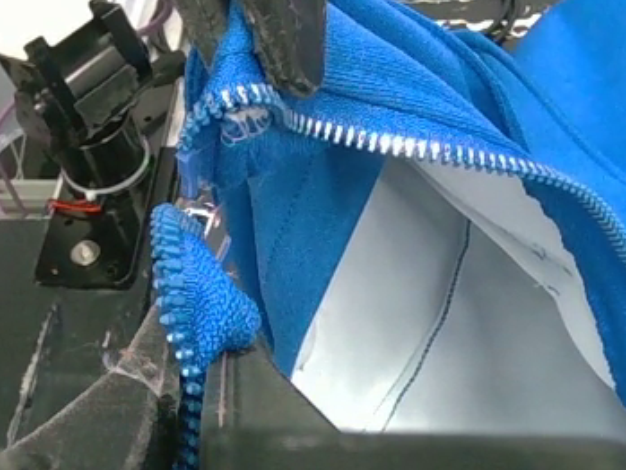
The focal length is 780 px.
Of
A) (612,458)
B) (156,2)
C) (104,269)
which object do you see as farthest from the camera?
(156,2)

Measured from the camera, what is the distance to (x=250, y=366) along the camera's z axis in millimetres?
105

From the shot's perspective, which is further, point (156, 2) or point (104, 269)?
point (156, 2)

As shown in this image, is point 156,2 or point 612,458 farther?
point 156,2

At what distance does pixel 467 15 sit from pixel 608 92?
200 millimetres

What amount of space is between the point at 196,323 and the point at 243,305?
13 mm

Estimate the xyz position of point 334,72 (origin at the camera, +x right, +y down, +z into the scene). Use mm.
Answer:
(4, -29, 141)

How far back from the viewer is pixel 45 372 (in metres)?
0.48

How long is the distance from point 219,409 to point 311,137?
6.7 cm

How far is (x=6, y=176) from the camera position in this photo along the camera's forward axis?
0.58 metres

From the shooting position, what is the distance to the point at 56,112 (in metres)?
0.44

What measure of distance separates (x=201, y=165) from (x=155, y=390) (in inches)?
1.88

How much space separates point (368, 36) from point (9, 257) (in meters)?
0.45

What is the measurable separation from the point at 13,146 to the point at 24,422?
0.24m

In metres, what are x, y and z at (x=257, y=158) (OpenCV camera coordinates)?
(-0.010, -0.014, 0.138)

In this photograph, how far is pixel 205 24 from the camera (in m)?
0.13

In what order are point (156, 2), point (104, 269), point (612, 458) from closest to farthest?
1. point (612, 458)
2. point (104, 269)
3. point (156, 2)

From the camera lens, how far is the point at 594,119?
0.47 metres

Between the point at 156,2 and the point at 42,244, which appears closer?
the point at 42,244

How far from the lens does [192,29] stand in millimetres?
127

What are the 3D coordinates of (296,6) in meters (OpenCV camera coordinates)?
(-0.003, -0.037, 0.125)

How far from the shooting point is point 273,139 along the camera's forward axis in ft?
0.45

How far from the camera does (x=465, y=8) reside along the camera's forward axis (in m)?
0.65
